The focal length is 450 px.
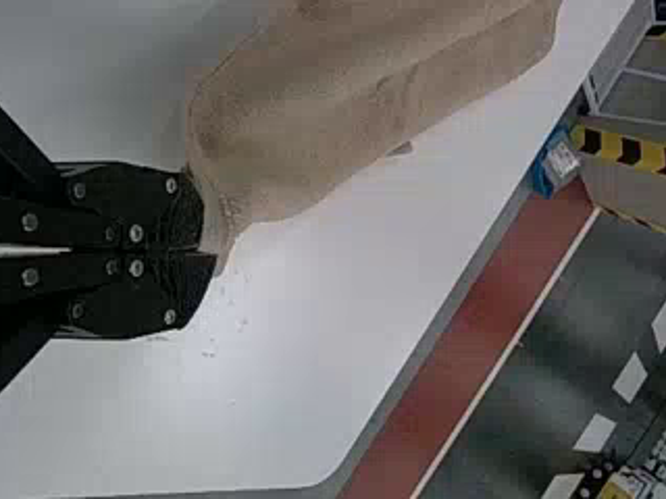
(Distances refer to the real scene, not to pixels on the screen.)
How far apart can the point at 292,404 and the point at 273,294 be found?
140 mm

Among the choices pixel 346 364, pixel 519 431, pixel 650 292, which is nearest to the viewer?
pixel 346 364

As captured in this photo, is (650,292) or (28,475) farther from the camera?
(650,292)

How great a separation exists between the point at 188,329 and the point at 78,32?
0.207 m

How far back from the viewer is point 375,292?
1.537ft

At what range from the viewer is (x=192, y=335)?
14.02 inches

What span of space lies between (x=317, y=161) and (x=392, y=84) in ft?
0.287

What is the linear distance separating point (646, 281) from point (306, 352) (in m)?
5.272

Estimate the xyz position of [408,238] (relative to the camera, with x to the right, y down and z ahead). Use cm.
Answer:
(8.0, -1.2, 46.7)

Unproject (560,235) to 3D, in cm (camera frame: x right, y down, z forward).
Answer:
(140.2, -8.3, 267.4)

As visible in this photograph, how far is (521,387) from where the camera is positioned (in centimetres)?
334.7

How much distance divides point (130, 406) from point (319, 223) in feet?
0.659

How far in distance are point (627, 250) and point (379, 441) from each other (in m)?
2.820

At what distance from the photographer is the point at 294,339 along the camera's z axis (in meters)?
0.424

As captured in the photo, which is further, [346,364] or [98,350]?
[346,364]

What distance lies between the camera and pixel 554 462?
5152 millimetres

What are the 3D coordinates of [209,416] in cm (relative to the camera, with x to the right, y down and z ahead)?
(-10.6, 14.5, 39.9)

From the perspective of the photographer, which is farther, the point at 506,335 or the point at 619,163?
the point at 506,335

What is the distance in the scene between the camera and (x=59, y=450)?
0.328 metres

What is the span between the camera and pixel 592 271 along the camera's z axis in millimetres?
3291

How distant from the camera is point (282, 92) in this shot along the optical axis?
28.4 centimetres

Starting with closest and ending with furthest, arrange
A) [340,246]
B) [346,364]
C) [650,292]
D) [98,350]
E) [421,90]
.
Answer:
[98,350] → [421,90] → [340,246] → [346,364] → [650,292]

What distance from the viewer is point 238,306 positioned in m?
0.370
